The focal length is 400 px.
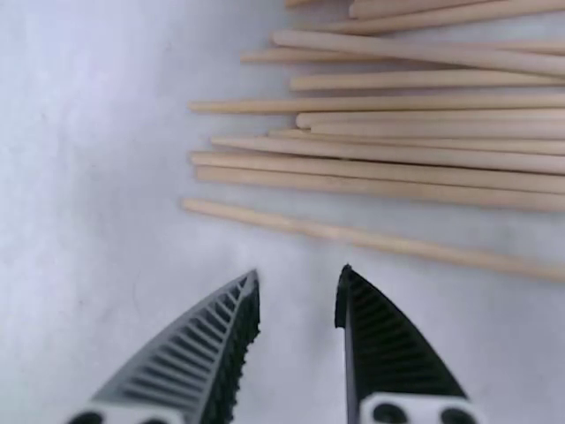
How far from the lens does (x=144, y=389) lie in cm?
8.1

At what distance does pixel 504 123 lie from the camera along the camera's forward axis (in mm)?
128

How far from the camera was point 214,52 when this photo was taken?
163 millimetres

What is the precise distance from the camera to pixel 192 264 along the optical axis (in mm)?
153

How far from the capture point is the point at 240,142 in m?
0.15

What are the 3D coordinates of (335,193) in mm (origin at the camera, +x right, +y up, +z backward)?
(19, 7, -143)

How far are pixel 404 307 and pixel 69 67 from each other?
0.17 meters

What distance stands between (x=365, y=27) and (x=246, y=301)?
10.2 centimetres

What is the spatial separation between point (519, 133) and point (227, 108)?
10.3 cm

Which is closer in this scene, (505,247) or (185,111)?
(505,247)

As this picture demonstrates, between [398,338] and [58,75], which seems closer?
[398,338]

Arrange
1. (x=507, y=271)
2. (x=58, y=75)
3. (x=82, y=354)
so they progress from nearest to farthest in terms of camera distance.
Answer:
(x=507, y=271) < (x=82, y=354) < (x=58, y=75)

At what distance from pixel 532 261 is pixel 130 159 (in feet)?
0.50

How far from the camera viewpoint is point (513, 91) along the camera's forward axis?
0.426 feet

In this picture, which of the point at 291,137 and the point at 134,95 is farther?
the point at 134,95

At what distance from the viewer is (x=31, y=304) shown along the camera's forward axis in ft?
0.56

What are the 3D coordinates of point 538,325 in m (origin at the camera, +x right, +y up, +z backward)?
(0.078, -0.035, -0.122)

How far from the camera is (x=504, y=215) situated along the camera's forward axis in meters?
0.13

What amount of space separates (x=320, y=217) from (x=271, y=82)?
0.06m

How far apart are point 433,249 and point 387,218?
1.8 cm

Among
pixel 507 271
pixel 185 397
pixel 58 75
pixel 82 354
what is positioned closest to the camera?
pixel 185 397

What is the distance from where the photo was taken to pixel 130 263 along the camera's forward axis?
0.525 ft

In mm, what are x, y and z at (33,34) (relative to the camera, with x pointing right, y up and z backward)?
(-119, 85, -190)
